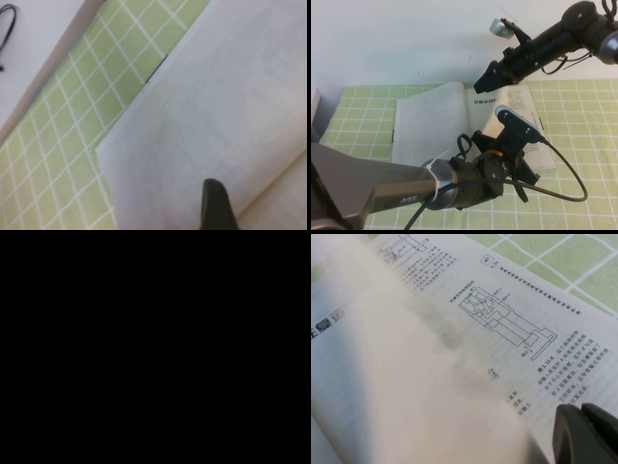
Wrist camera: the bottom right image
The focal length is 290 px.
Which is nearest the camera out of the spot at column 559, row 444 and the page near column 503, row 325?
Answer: the spot at column 559, row 444
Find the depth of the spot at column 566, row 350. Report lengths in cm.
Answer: 19.7 centimetres
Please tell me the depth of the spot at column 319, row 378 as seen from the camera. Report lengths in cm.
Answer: 20.4 centimetres
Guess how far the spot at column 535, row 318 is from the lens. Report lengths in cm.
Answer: 21.4 centimetres
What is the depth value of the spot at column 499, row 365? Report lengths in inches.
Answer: 7.8 inches
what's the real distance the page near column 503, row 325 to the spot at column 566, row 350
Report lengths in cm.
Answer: 4.8 centimetres
